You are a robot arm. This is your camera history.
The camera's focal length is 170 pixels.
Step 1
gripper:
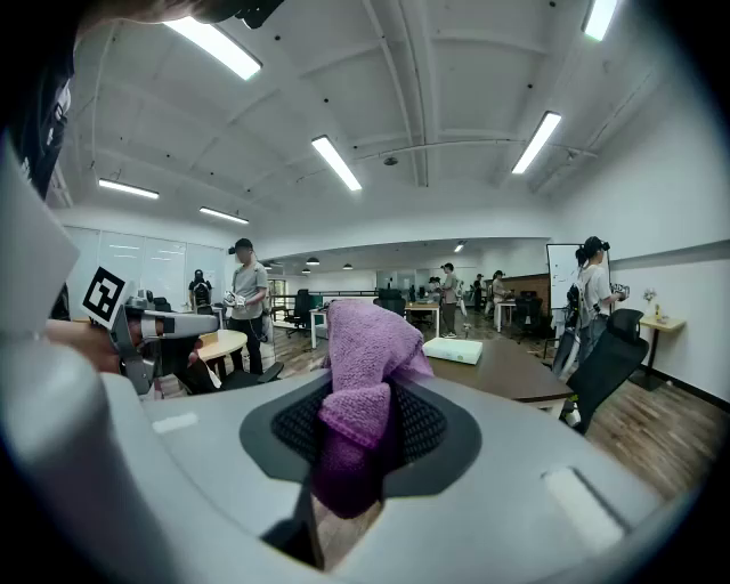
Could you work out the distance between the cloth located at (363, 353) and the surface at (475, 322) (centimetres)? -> 585 centimeters
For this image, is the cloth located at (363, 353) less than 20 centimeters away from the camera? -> yes
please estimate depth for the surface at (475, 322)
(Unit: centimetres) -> 473 centimeters
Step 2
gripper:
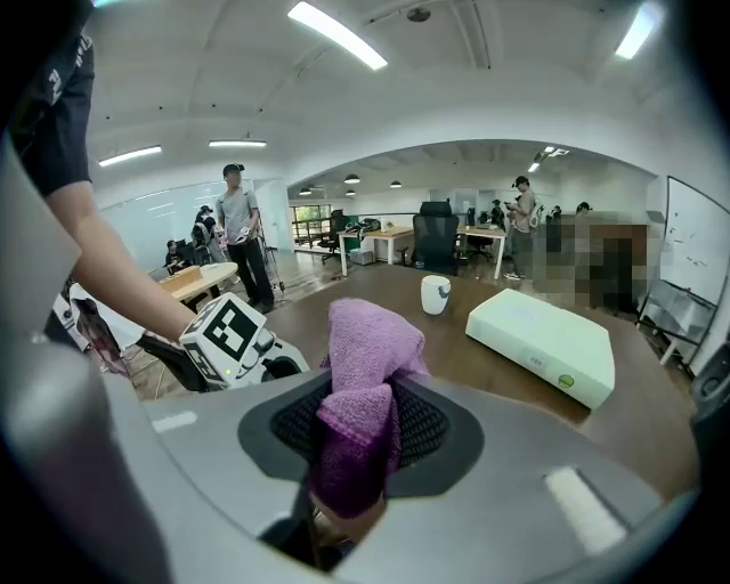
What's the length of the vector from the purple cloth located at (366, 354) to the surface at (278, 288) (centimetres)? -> 312 centimeters
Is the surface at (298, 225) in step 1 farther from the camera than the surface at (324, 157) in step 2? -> yes
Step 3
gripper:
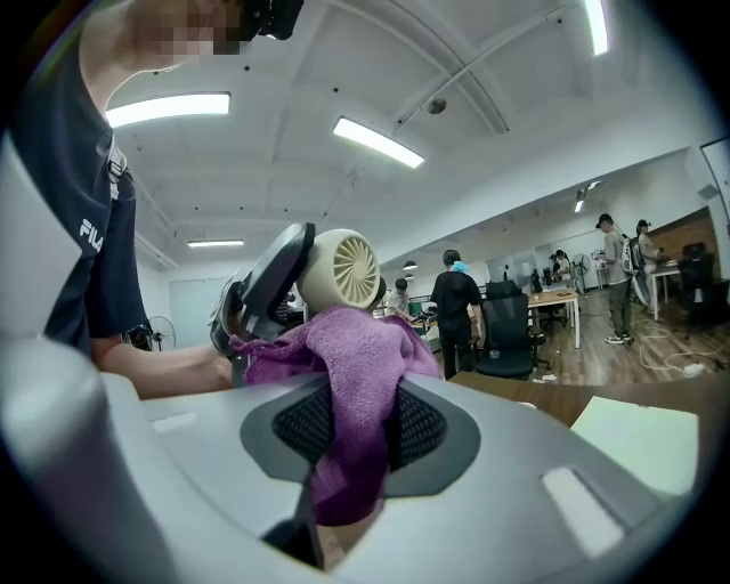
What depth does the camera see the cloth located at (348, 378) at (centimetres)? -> 8 centimeters
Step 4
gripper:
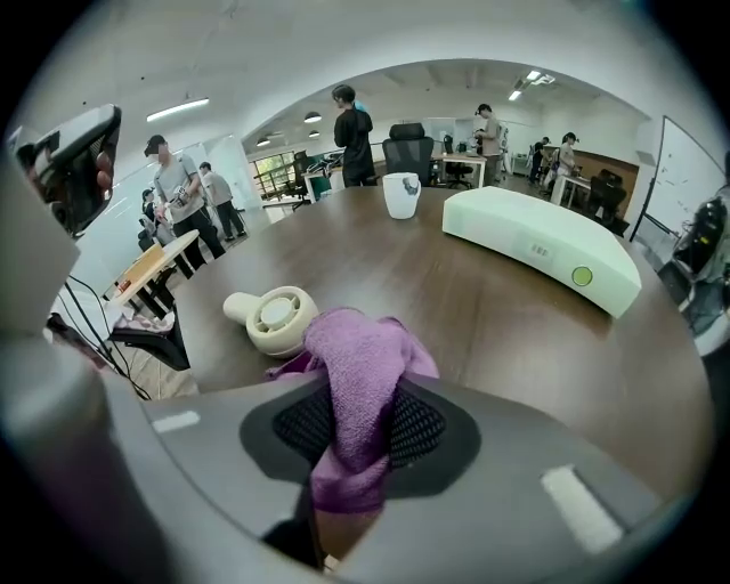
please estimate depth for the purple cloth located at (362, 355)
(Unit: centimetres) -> 9 centimeters
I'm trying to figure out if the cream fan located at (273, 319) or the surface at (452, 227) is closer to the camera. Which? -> the cream fan located at (273, 319)
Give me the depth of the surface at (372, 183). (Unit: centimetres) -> 150 centimeters
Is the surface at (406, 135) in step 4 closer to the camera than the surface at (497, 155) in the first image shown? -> yes
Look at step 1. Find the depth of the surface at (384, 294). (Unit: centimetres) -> 282 centimeters
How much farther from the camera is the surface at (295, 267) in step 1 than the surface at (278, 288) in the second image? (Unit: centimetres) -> 320 centimeters
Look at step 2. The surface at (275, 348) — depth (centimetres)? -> 23 centimeters
